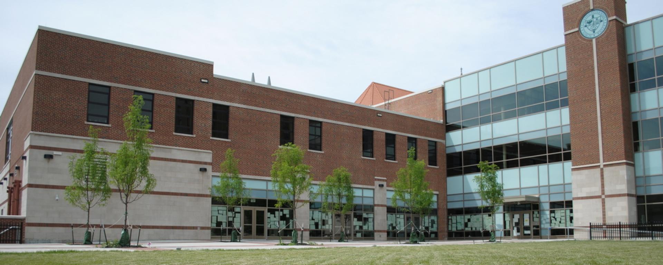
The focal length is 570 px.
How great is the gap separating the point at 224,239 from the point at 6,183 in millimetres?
13937

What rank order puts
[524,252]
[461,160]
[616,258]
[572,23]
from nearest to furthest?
[616,258] → [524,252] → [572,23] → [461,160]

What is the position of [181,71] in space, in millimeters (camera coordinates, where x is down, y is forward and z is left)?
(-3610, 33469, 8817)

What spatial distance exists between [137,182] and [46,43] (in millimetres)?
8425

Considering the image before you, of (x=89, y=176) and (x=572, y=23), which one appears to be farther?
(x=572, y=23)

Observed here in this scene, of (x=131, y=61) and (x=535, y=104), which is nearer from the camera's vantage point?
(x=131, y=61)

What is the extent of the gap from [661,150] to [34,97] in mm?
34897

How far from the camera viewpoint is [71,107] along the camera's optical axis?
96.4 ft

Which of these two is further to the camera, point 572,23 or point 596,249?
point 572,23

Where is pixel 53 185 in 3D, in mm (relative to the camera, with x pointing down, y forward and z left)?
(2625, 28141, 13758)

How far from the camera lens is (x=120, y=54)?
31.3 metres

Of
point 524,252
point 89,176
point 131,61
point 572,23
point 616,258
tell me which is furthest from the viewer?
point 572,23

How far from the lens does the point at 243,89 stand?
3575cm

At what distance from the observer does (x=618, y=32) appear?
1407 inches

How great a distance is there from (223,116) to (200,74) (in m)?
2.89

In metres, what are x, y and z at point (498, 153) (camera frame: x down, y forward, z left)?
(1.55, 42.12, -12.38)

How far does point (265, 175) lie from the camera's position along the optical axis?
35.9 m

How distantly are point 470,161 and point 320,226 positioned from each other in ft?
45.5

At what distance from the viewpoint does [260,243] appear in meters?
29.1

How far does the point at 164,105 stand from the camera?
32500 millimetres

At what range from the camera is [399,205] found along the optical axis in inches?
1666

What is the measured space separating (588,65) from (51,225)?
3270 centimetres

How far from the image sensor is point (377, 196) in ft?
135
